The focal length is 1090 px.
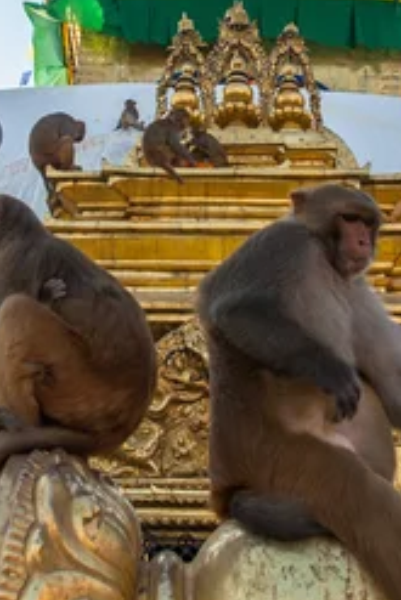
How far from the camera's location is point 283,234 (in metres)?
2.19

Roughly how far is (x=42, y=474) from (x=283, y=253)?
0.66 metres

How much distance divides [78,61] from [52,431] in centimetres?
1350

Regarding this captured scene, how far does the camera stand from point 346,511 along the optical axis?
1726 millimetres

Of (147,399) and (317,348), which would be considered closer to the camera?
(317,348)

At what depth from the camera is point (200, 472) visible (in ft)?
17.4

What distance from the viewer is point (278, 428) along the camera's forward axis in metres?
1.91

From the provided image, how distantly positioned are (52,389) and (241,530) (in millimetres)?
568

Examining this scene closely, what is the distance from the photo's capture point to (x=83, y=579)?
5.43ft

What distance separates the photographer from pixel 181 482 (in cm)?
524

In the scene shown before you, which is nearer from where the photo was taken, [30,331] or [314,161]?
[30,331]

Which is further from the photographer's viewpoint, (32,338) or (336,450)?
(32,338)

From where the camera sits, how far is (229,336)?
197 cm

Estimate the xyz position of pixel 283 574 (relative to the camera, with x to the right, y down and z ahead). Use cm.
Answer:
(13, 41, 169)

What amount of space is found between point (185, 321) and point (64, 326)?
134 inches

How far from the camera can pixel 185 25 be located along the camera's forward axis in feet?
28.8

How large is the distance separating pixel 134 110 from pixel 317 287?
8.33 meters

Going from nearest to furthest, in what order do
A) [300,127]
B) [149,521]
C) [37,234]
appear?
[37,234]
[149,521]
[300,127]

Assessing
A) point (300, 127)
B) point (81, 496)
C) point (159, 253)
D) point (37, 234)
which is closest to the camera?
point (81, 496)

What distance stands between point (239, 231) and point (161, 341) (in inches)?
42.9

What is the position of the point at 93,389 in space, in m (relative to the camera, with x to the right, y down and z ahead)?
(-0.22, 0.18, 2.25)

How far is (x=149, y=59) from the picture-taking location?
1489cm

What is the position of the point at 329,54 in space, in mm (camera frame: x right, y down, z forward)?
(1819, -3463, 15032)
